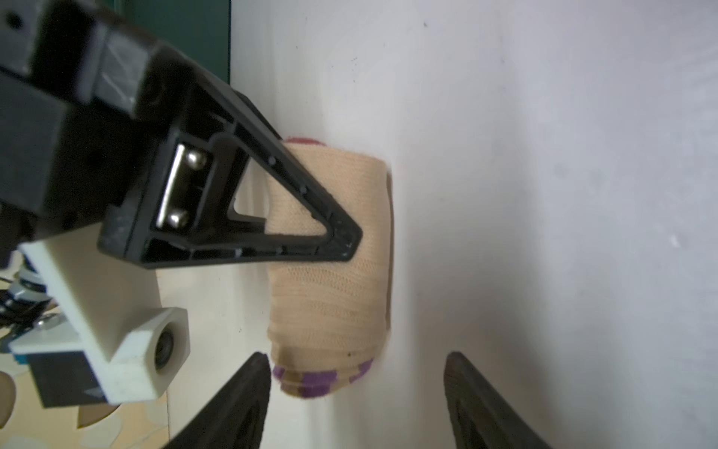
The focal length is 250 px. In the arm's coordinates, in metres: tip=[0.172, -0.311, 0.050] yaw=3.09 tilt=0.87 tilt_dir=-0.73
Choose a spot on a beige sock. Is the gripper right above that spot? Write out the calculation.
Beige sock: pixel (327, 315)
Where the gripper would land: (413, 335)
Error right in the image: about -0.025 m
Error up in the image: about 0.012 m
Image right, in the arm's axes = (cos(yaw), sin(yaw)) = (cos(3.09), sin(3.09)) = (-0.999, 0.052)
Image up, in the arm's axes = (-sin(yaw), cos(yaw)) = (-0.052, -0.999)
Move = error right * image right + error up * image up = -0.025 * (-0.999, 0.052) + 0.012 * (-0.052, -0.999) = (0.024, -0.013) m
Goal = tip + move = (0.172, -0.311) + (0.024, -0.013) = (0.196, -0.324) m
Distance to move = sqrt(0.024^2 + (-0.013)^2) = 0.027 m
Lined up (within 0.02 m)? 0.027 >= 0.02, so no
